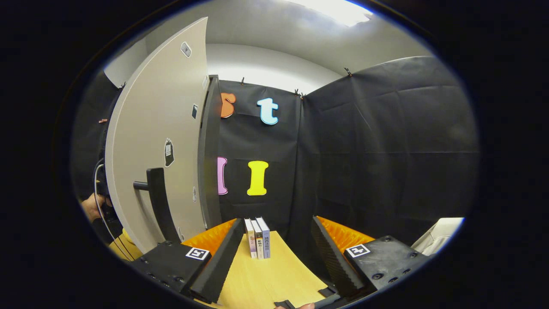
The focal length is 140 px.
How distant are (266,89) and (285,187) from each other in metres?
0.987

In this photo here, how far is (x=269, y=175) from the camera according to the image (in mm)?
1079

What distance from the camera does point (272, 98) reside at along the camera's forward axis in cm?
110.1

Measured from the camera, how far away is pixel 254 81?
3.578ft

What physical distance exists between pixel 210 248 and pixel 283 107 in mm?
1220

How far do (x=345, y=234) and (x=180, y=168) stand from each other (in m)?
0.303

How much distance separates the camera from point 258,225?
1.973 ft

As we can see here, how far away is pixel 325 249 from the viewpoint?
0.083m

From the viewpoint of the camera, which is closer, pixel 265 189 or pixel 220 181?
pixel 220 181

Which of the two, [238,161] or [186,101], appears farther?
[238,161]

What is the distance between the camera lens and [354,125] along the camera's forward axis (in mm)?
685

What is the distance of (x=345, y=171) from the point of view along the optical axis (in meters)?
0.728

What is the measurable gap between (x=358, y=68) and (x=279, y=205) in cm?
245.5

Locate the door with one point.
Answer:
(158, 141)

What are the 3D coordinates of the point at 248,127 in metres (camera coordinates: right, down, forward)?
(-0.207, -0.263, 1.007)

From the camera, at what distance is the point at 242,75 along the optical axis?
1067 millimetres

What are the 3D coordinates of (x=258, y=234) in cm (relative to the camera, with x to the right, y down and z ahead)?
(-7.9, 39.7, 53.2)

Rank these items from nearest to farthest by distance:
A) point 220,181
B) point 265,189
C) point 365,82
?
point 365,82 < point 220,181 < point 265,189
